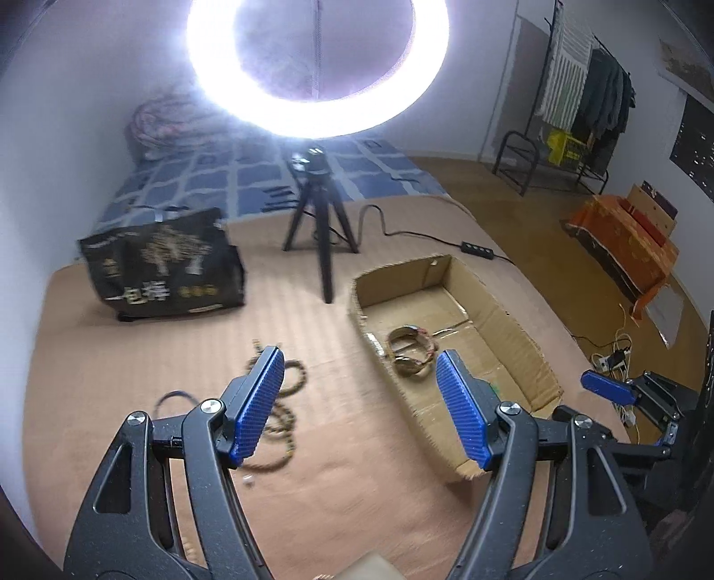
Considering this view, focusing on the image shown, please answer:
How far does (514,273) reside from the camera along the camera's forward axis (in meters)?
0.47

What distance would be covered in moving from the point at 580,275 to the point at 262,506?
147.6cm

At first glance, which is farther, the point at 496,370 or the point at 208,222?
the point at 496,370

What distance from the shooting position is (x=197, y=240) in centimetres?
28.7

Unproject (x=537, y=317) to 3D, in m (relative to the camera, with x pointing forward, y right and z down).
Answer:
(0.399, 0.308, 0.061)

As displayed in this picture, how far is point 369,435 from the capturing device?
0.26 meters

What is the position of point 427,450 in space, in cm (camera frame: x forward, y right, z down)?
(23.1, 6.9, 16.7)

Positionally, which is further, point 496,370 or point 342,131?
point 496,370

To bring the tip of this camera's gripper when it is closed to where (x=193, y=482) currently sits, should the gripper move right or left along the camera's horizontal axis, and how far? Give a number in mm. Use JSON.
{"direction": "left", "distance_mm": 39}

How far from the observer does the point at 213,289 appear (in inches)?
12.68

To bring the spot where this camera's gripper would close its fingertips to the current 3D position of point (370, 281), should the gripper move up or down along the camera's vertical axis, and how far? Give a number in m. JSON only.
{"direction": "up", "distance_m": 0.035}

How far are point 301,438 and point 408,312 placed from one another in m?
0.22

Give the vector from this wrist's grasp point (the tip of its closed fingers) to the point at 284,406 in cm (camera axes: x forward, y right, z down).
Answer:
(14.4, -8.1, 10.3)

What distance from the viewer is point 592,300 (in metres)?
0.92

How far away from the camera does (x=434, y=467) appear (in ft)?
0.77

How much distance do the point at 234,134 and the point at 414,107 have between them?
116.8 centimetres

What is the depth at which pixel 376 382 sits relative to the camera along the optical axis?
0.31 m

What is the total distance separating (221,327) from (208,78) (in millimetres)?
307

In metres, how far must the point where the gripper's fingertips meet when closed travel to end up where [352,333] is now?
0.23

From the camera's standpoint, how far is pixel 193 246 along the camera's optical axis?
28.9 centimetres

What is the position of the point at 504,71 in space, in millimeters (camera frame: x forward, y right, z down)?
(1341, 1057, -1527)

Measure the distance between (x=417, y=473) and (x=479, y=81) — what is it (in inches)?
83.30

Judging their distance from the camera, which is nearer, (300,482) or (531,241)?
(300,482)

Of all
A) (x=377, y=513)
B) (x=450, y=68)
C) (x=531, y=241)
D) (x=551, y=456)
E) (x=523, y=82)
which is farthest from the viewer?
(x=523, y=82)

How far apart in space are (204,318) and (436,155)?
6.252 feet

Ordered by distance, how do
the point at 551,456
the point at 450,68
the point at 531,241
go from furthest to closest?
the point at 450,68
the point at 531,241
the point at 551,456

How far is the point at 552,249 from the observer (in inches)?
45.31
